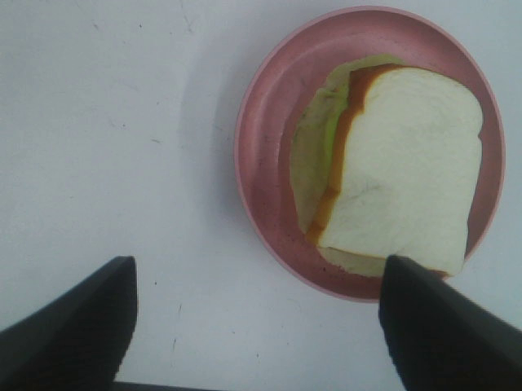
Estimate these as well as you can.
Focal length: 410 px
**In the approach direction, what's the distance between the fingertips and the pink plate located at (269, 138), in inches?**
7.2

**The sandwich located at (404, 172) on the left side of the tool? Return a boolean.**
False

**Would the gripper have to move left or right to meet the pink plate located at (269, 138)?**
right

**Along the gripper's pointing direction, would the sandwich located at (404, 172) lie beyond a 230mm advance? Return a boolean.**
False

